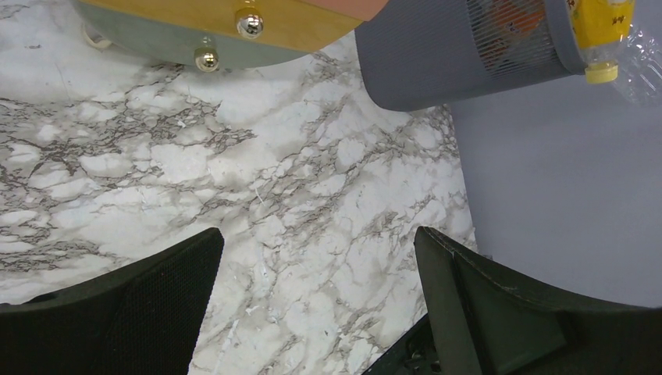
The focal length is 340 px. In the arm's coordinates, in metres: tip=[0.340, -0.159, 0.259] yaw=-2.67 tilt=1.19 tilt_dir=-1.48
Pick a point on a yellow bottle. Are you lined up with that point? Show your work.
Yellow bottle: at (600, 17)
Where the gripper would land, going straight down: (148, 242)
Gap right in the picture ≈ 0.339 m
Gap up in the picture ≈ 0.239 m
Picture right, in the arm's axes = (cos(yaw), sin(yaw)) = (cos(-2.67), sin(-2.67)) = (-0.891, -0.454)
Picture up, in the arm's axes = (-sin(yaw), cos(yaw)) = (0.454, -0.891)
Move = gap right × picture right + gap up × picture up = 0.339 × (-0.891, -0.454) + 0.239 × (0.454, -0.891) = (-0.194, -0.367) m
Target = tip + move = (0.340, -0.159) + (-0.194, -0.367) = (0.146, -0.526) m
Length of the move = √((-0.194)² + (-0.367)²) = 0.415 m
Lined up (within 0.02 m)? 0.415 ≥ 0.02, so no
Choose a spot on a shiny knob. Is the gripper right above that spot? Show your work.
Shiny knob: at (249, 19)
Where the gripper would land, going straight down: (148, 242)
Gap right in the picture ≈ 0.018 m
Gap up in the picture ≈ 0.170 m
Picture right, in the arm's axes = (cos(yaw), sin(yaw)) = (cos(-2.67), sin(-2.67)) = (-0.891, -0.454)
Picture up, in the arm's axes = (-sin(yaw), cos(yaw)) = (0.454, -0.891)
Move = gap right × picture right + gap up × picture up = 0.018 × (-0.891, -0.454) + 0.170 × (0.454, -0.891) = (0.061, -0.160) m
Target = tip + move = (0.340, -0.159) + (0.061, -0.160) = (0.401, -0.319) m
Length of the move = √(0.061² + (-0.160)²) = 0.171 m
Lined up (within 0.02 m)? 0.171 ≥ 0.02, so no
